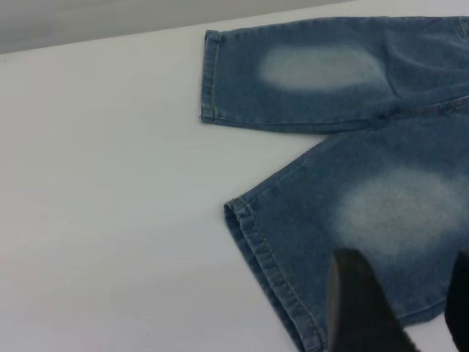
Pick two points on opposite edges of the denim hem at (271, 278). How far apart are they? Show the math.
True size ≈ 2.6 cm
Edge pixels: (260, 285), (282, 273)
Size in pixels = sqrt((282 - 260)^2 + (285 - 273)^2) = 25 px
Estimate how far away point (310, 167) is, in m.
0.527
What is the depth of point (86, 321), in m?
0.443
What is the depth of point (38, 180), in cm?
54.7
